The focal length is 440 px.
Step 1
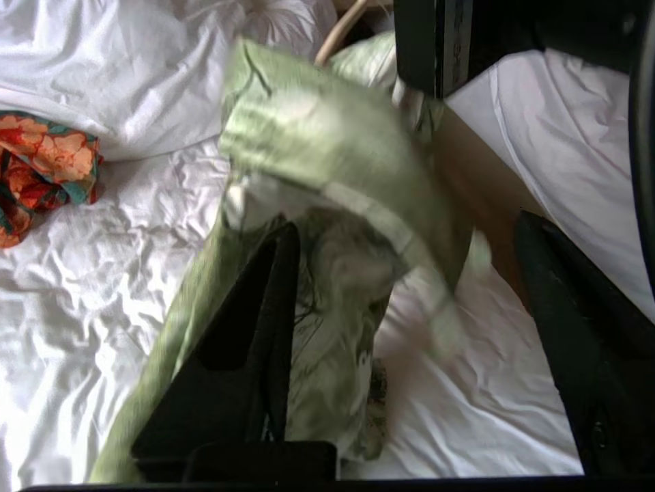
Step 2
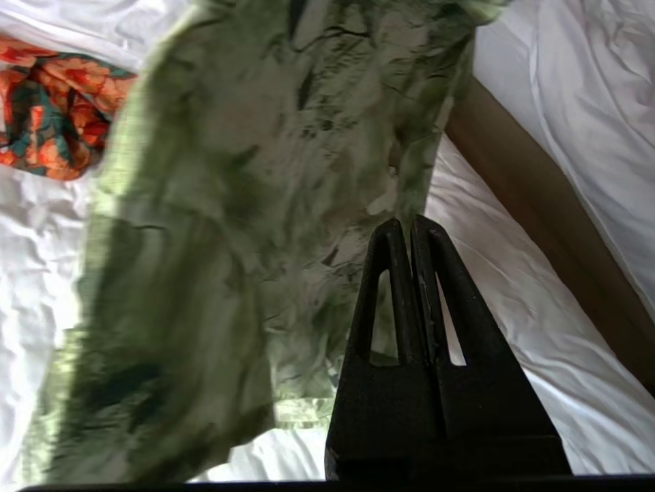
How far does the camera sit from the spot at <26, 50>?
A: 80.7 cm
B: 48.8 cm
A
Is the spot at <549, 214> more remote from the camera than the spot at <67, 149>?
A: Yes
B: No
A
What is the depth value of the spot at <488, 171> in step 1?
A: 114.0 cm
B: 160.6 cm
B
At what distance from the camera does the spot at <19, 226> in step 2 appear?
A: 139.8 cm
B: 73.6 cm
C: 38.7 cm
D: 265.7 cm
B
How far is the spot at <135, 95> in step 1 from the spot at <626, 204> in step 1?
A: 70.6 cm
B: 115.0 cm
B
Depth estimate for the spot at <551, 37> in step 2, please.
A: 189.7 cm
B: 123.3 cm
B
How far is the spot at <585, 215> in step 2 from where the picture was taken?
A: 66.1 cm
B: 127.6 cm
B
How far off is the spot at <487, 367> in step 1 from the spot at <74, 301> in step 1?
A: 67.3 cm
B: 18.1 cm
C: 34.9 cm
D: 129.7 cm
A
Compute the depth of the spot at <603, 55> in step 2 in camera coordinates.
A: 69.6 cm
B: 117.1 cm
B
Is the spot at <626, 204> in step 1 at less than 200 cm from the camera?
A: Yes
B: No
A
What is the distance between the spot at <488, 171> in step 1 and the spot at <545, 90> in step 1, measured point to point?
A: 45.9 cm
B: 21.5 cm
A
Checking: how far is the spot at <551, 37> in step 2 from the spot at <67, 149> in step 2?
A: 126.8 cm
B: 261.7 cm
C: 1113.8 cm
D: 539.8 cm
A
